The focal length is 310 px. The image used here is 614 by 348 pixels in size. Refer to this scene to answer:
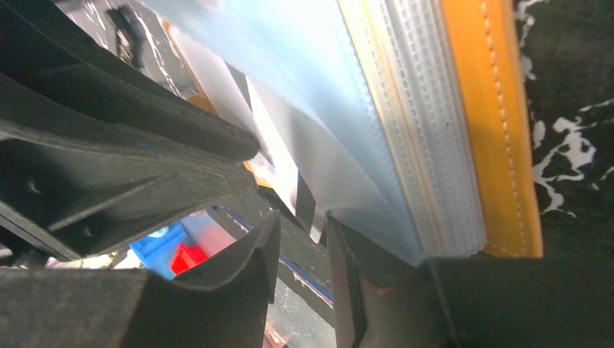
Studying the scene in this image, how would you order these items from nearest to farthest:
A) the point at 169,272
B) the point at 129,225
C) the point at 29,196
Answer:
the point at 29,196, the point at 129,225, the point at 169,272

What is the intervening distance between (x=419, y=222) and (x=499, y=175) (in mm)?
22

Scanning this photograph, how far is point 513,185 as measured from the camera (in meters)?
0.07

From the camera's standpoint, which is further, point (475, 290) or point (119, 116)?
point (119, 116)

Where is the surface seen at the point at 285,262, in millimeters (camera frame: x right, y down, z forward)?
(-19, 72, 269)

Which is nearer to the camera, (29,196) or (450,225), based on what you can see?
(450,225)

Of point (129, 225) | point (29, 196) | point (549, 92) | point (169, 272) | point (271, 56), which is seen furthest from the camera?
point (169, 272)

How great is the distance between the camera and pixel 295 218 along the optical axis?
214 millimetres

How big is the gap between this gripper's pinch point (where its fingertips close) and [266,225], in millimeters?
31

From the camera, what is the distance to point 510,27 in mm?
54

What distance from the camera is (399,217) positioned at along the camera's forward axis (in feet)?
0.28

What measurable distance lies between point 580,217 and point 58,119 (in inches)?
5.80

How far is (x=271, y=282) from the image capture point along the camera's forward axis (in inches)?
4.32

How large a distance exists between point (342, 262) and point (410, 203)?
0.03m

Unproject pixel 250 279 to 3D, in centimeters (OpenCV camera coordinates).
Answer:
(-1.4, 2.5, 7.6)

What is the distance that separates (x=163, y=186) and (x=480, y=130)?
11.8cm

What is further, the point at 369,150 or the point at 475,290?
the point at 369,150

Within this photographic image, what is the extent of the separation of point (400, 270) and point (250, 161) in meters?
0.12

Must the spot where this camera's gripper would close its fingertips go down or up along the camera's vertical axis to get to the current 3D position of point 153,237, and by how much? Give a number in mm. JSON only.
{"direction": "down", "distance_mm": 118}

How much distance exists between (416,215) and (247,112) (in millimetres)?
92

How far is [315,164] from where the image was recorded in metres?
0.11

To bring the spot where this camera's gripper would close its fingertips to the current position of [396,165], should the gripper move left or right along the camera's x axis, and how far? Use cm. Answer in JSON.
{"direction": "right", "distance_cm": 2.3}

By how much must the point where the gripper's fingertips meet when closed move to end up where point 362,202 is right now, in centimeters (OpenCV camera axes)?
(1.9, -1.1, -4.9)

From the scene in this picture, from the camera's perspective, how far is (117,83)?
0.404 ft

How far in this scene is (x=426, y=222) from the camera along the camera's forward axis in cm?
8.1

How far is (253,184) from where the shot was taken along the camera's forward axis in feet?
0.46

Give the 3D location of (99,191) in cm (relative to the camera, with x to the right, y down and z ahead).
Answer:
(-8.5, 0.6, 12.7)
